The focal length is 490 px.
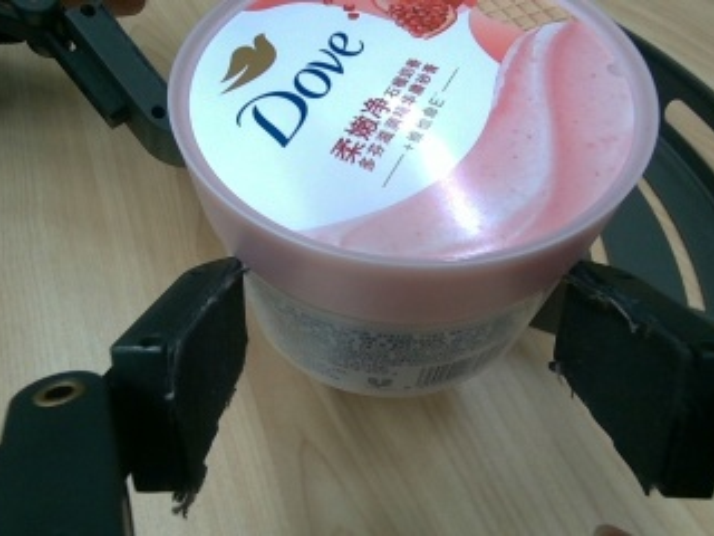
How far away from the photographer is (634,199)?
246 mm

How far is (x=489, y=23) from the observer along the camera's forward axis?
97 mm

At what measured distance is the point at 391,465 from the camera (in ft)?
0.56

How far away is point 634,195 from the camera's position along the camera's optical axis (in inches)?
9.77

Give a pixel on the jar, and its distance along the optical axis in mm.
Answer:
(407, 168), 78 mm

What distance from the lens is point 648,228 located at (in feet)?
0.77

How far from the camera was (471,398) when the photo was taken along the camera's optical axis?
0.19 m

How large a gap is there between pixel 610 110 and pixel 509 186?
2.6 centimetres

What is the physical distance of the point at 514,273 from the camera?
72 mm

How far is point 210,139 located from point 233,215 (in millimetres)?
15

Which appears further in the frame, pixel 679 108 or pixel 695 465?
pixel 679 108

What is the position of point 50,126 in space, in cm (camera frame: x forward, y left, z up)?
(26.6, 17.0, 7.9)

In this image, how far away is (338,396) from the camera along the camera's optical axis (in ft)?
0.61

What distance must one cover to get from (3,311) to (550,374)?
0.743 ft

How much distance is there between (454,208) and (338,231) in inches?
0.70

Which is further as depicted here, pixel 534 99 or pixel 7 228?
pixel 7 228

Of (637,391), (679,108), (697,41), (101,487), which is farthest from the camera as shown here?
(697,41)

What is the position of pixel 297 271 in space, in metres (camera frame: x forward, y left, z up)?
(0.076, 0.009, -0.001)
